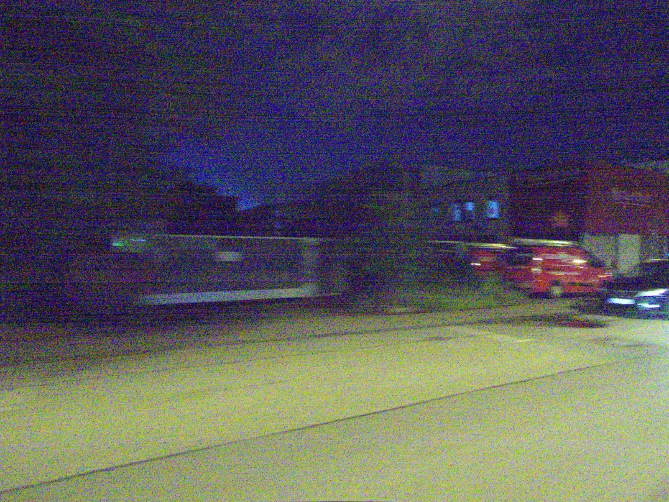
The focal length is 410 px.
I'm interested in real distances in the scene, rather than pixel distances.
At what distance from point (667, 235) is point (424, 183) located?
20.4 metres

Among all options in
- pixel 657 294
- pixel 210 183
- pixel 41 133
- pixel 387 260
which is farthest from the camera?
pixel 210 183

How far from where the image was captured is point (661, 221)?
94.8ft

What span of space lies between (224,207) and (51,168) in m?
25.0

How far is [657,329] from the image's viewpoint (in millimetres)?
8010

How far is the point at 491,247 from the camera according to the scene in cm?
1765

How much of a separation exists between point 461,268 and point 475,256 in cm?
267

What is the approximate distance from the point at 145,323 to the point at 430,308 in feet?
22.2

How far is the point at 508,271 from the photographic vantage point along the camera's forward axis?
1607 centimetres

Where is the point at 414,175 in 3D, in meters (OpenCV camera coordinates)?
(8.00, -7.24, 40.78)

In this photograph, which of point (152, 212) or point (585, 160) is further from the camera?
point (585, 160)

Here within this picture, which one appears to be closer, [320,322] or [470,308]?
[320,322]

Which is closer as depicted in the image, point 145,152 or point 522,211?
point 145,152

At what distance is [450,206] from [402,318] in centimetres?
3247

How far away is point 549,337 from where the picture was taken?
724cm

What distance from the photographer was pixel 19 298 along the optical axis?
335 inches

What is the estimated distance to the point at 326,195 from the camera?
166ft

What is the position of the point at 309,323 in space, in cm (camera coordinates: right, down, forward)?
(-50, 141, 830)

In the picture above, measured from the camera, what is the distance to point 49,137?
261 inches

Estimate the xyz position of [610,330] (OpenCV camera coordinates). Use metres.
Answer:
(5.35, 1.47, 7.84)

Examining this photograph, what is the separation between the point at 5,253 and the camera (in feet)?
25.7

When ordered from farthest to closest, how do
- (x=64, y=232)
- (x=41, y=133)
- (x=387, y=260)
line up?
(x=387, y=260) → (x=64, y=232) → (x=41, y=133)

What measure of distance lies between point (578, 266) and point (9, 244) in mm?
17811
